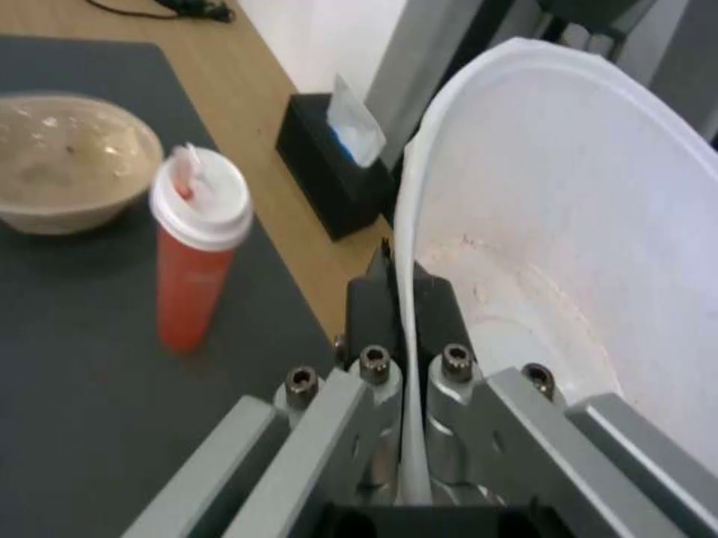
Question: Estimate the camera's range to the spot at pixel (679, 64). [inches]
Answer: 47.7 inches.

Question: Ranking the bowl at (71, 168) and the spot at pixel (433, 410) by distance from the camera, which comes out farther?
Answer: The bowl at (71, 168).

Question: please estimate depth for the spot at pixel (321, 403)
[inches]
Answer: 3.0 inches.

